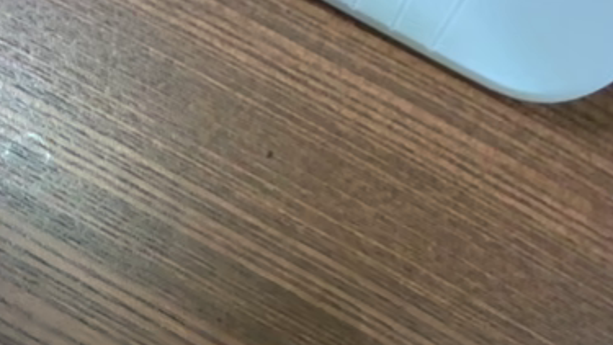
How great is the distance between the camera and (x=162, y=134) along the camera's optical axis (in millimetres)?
119

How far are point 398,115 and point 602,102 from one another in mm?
50

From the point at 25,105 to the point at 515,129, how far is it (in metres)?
0.112

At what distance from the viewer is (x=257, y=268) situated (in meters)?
0.113

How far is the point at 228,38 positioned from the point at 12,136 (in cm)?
5.4

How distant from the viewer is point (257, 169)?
118 millimetres

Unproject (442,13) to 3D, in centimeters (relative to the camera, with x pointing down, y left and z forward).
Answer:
(-3.2, -2.7, 11.1)

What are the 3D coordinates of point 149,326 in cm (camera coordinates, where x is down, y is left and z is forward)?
(3.2, 3.3, 10.8)

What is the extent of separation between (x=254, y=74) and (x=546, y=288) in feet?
0.266

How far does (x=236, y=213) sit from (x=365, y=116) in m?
0.037

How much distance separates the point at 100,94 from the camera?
4.72 inches

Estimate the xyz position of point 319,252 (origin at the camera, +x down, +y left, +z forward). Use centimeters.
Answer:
(1.7, -0.3, 11.5)

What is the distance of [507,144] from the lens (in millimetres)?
125

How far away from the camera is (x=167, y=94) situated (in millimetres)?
121

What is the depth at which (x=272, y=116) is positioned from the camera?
122mm

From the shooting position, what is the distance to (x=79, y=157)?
0.379 ft

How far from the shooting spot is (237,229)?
11.4cm

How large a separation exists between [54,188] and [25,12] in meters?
0.044
